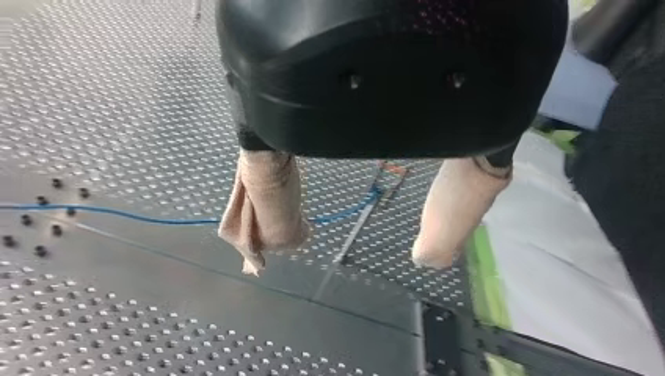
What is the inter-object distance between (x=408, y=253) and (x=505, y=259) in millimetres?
180

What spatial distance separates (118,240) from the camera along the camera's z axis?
512 millimetres

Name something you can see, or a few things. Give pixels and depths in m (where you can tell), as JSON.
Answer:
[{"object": "cable", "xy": [159, 220]}, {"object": "slim post", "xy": [361, 224], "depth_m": 0.573}]

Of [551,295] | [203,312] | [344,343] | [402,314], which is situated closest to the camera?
[203,312]

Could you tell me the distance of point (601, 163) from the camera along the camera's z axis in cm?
102.4

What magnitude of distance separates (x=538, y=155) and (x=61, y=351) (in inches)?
38.73

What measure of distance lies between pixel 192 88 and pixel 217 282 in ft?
1.206

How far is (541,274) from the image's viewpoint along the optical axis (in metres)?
0.751

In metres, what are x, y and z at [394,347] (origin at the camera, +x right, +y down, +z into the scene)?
(0.065, 0.165, 0.547)

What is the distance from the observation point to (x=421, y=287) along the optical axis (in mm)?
631

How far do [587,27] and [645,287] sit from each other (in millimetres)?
943

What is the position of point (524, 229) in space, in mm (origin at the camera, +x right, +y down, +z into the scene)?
(323, 46, 826)

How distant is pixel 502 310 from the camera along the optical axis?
0.657 m

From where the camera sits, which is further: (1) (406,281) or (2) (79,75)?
(2) (79,75)

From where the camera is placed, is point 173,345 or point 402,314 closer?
point 173,345

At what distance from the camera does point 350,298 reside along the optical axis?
1.881 feet

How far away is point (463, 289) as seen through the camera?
659 millimetres

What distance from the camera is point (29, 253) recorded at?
0.465 metres
